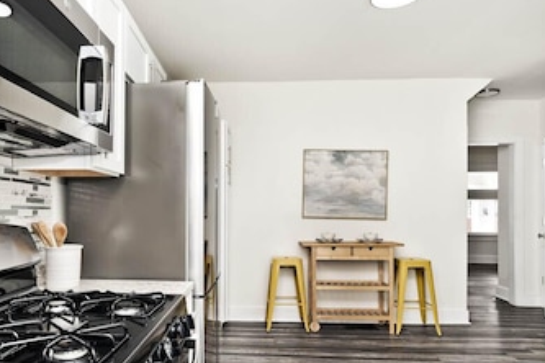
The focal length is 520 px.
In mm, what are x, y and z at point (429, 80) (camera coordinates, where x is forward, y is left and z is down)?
(5273, -1506, -967)

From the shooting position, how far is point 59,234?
198 centimetres

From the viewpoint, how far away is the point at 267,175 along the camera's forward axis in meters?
5.29

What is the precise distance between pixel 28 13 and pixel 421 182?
4.57m

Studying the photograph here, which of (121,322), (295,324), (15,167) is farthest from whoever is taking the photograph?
(295,324)

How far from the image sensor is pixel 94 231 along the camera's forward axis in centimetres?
224

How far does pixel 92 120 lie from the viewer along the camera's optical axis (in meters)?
1.54

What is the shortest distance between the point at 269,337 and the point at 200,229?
262cm

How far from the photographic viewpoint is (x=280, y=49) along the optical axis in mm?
4144

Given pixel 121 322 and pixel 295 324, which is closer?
pixel 121 322

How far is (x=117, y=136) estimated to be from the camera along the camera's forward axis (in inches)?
81.6

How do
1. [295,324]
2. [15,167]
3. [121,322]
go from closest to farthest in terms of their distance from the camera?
[121,322] → [15,167] → [295,324]

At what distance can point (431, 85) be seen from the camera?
5284 millimetres

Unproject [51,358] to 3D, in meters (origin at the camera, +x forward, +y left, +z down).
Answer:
(0.96, 0.43, 0.35)

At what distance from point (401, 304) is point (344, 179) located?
1.32 metres

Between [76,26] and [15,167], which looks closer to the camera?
[76,26]

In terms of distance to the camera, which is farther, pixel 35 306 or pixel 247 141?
pixel 247 141

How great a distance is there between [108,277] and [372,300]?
11.6 feet

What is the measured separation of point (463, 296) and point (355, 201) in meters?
1.38

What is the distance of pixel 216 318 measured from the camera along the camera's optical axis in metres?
2.75

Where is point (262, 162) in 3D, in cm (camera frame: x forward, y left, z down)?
(530, 12, -18)

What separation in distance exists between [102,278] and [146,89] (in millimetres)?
850

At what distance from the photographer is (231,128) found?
17.4ft
